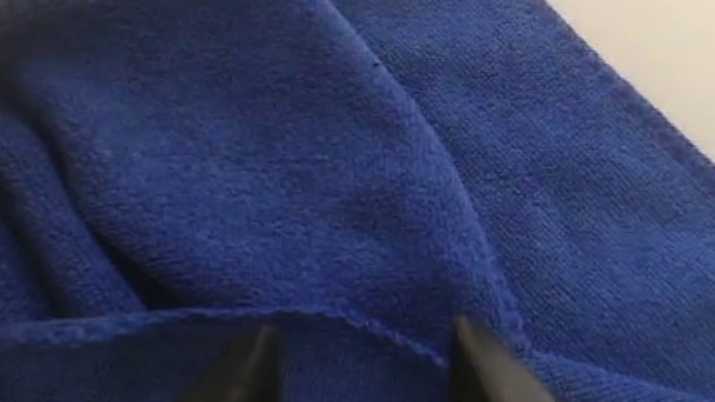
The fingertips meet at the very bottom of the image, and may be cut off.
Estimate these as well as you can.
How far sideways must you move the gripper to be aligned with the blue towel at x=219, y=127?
left 3 cm
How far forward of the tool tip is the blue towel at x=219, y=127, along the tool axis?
7 cm
